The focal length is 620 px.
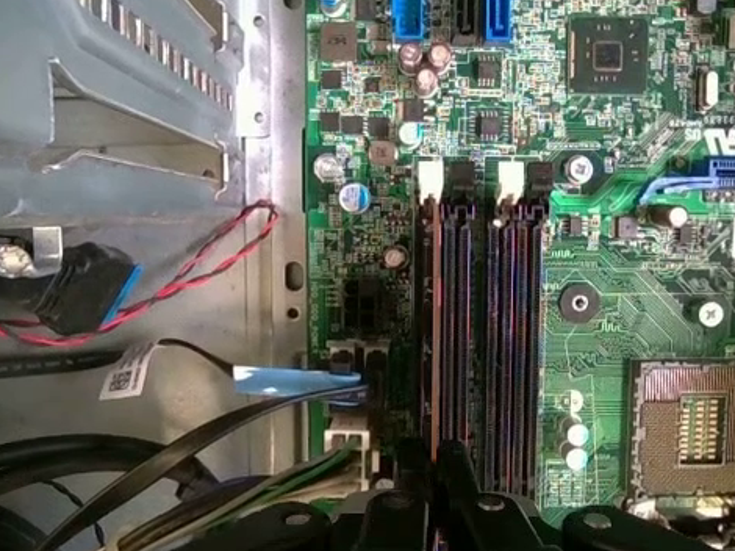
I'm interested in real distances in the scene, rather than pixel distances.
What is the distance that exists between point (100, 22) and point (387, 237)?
0.102 meters

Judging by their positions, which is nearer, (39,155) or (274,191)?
(39,155)

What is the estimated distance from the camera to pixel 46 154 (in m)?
0.077

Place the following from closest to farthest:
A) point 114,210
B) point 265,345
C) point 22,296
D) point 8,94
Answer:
1. point 8,94
2. point 114,210
3. point 22,296
4. point 265,345

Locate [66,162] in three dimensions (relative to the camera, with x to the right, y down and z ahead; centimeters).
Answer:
(-4.0, -1.5, 8.2)

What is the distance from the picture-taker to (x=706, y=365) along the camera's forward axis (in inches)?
7.03

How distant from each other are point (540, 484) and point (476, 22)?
13.5 centimetres

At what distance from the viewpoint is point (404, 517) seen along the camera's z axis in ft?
0.354

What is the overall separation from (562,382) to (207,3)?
141 mm

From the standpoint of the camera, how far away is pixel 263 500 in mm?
139

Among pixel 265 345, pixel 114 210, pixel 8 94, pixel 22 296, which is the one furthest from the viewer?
pixel 265 345

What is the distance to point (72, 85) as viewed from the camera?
8.2cm

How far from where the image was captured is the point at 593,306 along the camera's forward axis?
18.0 centimetres

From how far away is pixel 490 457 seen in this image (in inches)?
6.98

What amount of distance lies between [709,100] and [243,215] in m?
0.140

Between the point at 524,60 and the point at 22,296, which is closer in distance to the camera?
the point at 22,296

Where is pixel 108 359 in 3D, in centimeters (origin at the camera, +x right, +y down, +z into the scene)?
(-8.0, 2.6, 19.4)

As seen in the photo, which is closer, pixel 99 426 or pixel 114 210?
pixel 114 210

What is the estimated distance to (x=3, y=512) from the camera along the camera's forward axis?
0.170 meters

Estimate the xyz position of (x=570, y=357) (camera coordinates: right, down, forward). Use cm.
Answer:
(6.0, 2.4, 18.2)

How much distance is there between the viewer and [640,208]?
17.7 centimetres

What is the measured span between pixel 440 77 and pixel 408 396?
9.1 cm

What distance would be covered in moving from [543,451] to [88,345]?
0.144 metres
